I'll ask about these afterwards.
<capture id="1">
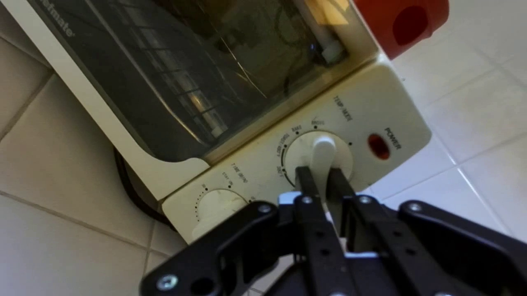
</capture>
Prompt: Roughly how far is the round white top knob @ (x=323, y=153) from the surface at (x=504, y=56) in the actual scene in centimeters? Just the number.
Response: 41.5

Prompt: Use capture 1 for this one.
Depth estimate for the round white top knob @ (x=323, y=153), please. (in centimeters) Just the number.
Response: 16.1

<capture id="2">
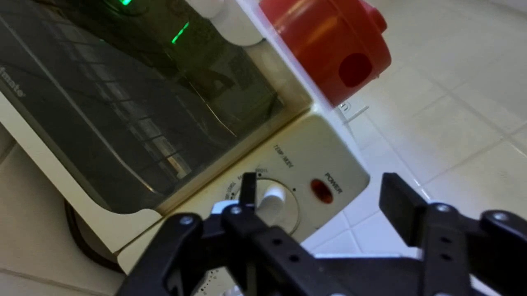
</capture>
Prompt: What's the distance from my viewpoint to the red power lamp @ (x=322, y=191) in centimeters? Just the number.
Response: 17.4

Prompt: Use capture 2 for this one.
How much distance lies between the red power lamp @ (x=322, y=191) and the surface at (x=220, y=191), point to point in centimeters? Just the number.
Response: 5.9

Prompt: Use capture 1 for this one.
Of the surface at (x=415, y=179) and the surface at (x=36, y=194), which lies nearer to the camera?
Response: surface at (x=36, y=194)

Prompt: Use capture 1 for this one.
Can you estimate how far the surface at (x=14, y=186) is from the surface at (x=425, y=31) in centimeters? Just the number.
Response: 29.6

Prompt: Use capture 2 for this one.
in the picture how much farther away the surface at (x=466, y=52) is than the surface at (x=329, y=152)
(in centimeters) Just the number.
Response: 30.8

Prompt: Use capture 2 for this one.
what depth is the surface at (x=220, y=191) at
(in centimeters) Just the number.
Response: 17.5

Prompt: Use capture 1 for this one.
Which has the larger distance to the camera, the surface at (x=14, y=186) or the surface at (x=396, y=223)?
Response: surface at (x=14, y=186)

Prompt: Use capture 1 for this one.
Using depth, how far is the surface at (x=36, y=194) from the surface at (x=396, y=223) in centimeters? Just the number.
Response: 19.3

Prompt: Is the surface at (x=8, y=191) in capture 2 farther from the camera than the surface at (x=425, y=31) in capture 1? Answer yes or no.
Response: No

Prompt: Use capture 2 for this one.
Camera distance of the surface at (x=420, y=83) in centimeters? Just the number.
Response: 49.6

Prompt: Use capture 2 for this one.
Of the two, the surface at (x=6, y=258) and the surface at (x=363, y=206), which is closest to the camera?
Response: surface at (x=6, y=258)

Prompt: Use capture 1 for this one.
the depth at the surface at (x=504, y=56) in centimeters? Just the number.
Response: 41.7

